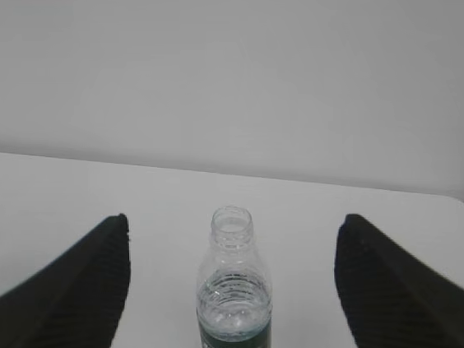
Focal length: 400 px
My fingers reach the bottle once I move zero centimetres to the right, fifteen centimetres down and thirteen centimetres forward.
